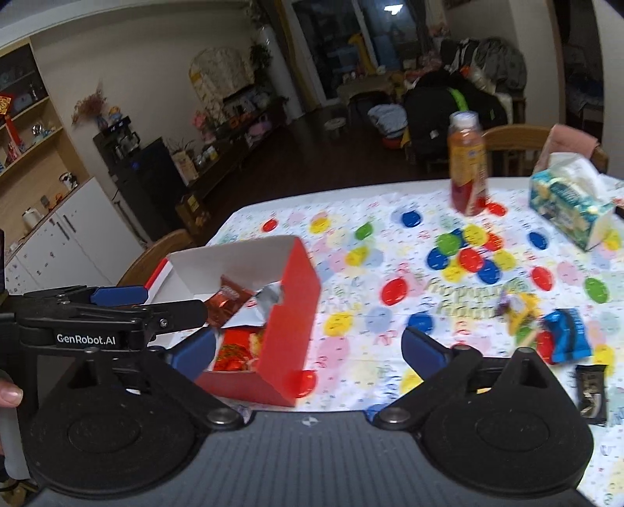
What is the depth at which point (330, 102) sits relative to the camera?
439.0 centimetres

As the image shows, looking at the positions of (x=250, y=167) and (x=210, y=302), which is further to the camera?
(x=250, y=167)

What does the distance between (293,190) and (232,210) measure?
1.877ft

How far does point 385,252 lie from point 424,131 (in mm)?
1513

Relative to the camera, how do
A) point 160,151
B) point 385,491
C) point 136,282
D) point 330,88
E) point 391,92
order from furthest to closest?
point 330,88 → point 391,92 → point 160,151 → point 136,282 → point 385,491

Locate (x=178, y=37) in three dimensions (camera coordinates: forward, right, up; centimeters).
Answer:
(240.8, -151.5, 260.0)

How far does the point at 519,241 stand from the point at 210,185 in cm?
275.9

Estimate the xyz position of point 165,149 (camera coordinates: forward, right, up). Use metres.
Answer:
(2.122, -1.195, 0.925)

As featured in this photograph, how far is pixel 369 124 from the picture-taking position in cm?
308.9

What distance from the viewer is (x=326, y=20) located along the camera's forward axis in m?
3.460

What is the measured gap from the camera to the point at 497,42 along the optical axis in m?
1.210

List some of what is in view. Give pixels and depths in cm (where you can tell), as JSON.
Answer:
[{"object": "red-sided white cardboard box", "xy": [289, 296], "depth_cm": 35.0}, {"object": "blue wrapped snack", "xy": [566, 335]}, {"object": "balloon-print tablecloth", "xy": [390, 250], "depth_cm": 47.3}]

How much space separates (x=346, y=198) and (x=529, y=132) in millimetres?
605

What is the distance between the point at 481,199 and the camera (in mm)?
447

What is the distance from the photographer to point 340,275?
0.470 metres

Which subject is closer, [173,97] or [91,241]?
[91,241]

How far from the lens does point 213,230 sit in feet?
7.663

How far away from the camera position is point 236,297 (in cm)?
44.3
